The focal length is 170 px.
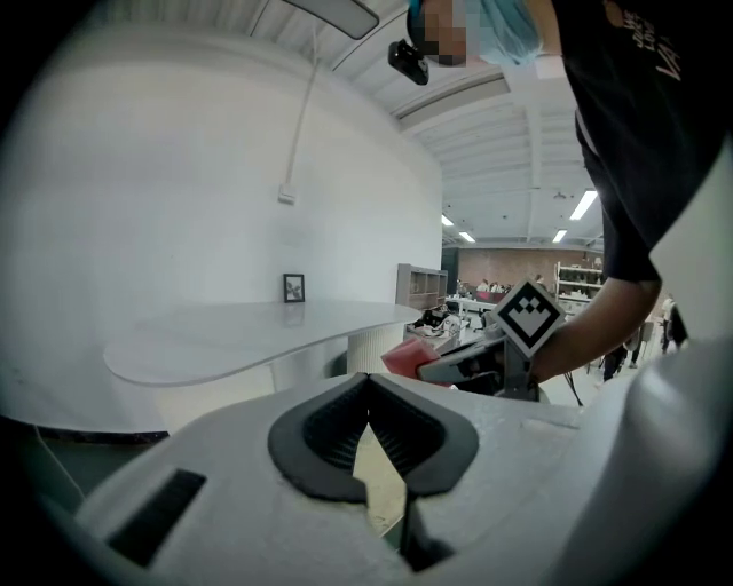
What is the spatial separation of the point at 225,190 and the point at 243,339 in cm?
71.5

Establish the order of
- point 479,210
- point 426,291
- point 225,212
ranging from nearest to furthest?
point 225,212
point 426,291
point 479,210

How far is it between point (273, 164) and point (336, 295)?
2.790ft

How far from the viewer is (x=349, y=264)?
115.1 centimetres

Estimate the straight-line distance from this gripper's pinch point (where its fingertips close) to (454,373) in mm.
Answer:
152

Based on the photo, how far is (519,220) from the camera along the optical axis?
10.807ft

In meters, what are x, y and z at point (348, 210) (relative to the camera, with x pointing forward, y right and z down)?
(1.096, -0.114, -0.537)

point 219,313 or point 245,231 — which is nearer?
point 219,313

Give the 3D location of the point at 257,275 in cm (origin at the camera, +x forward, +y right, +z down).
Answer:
(76.5, -53.3, -7.1)

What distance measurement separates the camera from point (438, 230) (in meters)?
2.07

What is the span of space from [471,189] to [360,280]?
2947mm

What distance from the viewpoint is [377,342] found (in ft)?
2.45

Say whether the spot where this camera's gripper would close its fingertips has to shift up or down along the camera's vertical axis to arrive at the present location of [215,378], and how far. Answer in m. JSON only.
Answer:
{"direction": "down", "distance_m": 0.098}

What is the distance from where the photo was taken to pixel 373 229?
1.27 m

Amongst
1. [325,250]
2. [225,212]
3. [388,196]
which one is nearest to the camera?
[225,212]

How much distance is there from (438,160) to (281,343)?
283.1 cm

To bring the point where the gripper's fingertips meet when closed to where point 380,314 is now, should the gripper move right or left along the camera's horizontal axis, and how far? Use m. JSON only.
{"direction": "right", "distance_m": 0.061}

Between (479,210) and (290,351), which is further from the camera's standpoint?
(479,210)

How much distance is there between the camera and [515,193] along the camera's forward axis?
2295mm

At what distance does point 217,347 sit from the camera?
31.0cm

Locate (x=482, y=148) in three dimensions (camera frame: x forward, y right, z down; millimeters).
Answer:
(1542, 1463, -1775)

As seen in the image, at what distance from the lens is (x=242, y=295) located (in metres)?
0.72

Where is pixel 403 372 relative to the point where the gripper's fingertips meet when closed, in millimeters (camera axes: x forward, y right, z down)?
(132, 49, 72)

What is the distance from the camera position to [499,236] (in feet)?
15.42

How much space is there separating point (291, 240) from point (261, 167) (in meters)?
0.42

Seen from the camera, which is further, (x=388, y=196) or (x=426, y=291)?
(x=426, y=291)

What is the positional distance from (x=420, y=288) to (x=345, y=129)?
151.1 cm
